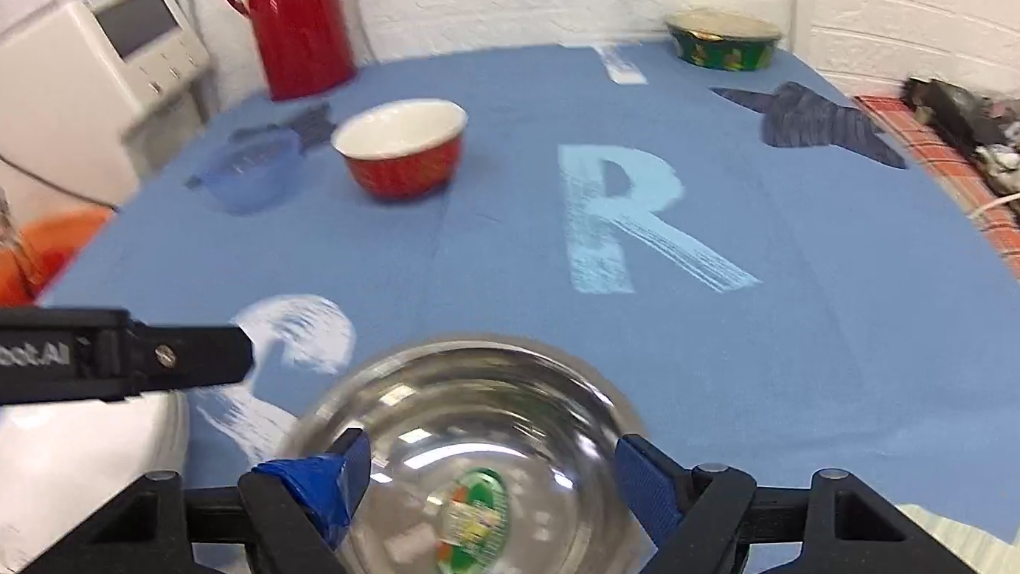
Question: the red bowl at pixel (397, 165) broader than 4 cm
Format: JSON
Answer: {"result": true}

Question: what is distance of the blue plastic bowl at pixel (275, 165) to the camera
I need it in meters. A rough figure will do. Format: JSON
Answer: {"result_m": 0.44}

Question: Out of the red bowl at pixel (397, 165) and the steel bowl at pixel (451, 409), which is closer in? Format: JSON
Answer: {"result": "steel bowl"}

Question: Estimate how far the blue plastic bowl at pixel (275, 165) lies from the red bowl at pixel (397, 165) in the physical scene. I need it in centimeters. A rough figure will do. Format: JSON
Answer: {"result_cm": 13}

